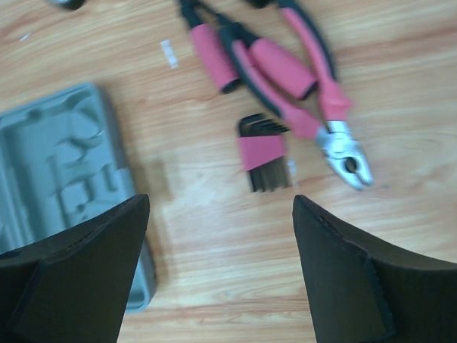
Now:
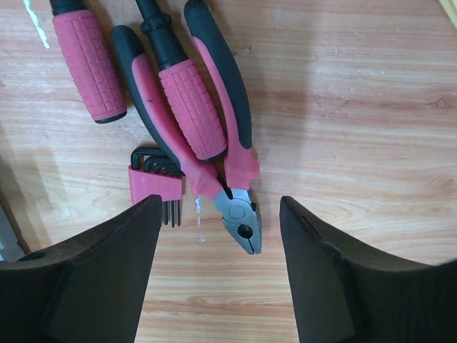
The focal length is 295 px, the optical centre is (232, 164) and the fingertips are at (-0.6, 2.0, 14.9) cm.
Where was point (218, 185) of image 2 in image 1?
[316, 122]
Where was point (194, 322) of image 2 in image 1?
[310, 326]
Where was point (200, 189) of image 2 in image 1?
[301, 128]
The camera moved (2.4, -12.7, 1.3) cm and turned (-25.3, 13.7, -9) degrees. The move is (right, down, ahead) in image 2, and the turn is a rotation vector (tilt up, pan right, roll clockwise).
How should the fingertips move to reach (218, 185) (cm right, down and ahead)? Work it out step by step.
Same point in image 1: (316, 122)
Lens distortion: small
Without the rotation = (316, 122) rotated by (25.3, -13.7, 9) degrees = (268, -14)
Parallax in y = -14 - 185 = -199 px
Pixels from centre = -14 - 164 = -178 px
Depth = (focal length * move down - pixels from centre * move ahead) / parallax = (295 * (-12.7) - (-178) * 1.3) / (-199) = (-3746.5 - (-231.4)) / (-199) = -3515.1 / (-199) = 17.7 cm
Right of the camera = (x - centre x) * depth / focal length = (218 - 232) * 17.7 / 295 = -0.8 cm
Down from the camera = (y - centre y) * depth / focal length = (185 - 164) * 17.7 / 295 = 1.3 cm
Offset = (right, down, depth) - fingertips = (-0.8, 1.3, 17.7) - (-0.6, 2.0, 14.9) = (-0.2, -0.7, 2.8) cm
Is that point where the fingertips would close? no
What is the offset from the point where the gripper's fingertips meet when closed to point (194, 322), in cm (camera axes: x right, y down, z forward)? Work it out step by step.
Same point in image 1: (310, 326)
Lens distortion: small
Without the rotation = (310, 326) rotated by (25.3, -13.7, 9) degrees = (219, 183)
Parallax in y = 183 - 322 = -139 px
Pixels from centre = 183 - 164 = 19 px
Depth = (focal length * move down - pixels from centre * move ahead) / parallax = (295 * (-12.7) - 19 * 1.3) / (-139) = (-3746.5 - 24.7) / (-139) = -3771.2 / (-139) = 27.1 cm
Right of the camera = (x - centre x) * depth / focal length = (194 - 232) * 27.1 / 295 = -3.5 cm
Down from the camera = (y - centre y) * depth / focal length = (322 - 164) * 27.1 / 295 = 14.5 cm
Offset = (right, down, depth) - fingertips = (-3.5, 14.5, 27.1) - (-0.6, 2.0, 14.9) = (-2.9, 12.5, 12.2) cm
Is that point where the fingertips would close? no
